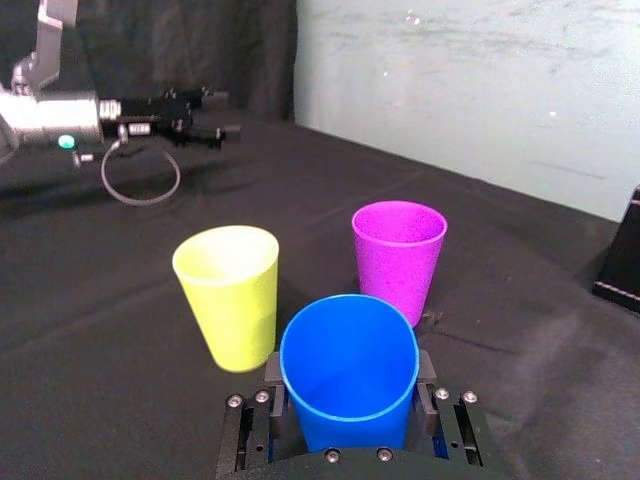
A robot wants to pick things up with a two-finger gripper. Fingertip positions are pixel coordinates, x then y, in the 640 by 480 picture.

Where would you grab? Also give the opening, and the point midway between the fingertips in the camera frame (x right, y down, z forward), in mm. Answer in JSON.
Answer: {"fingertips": [[164, 305], [297, 279]], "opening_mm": 84, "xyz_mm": [-58, 29, 252]}

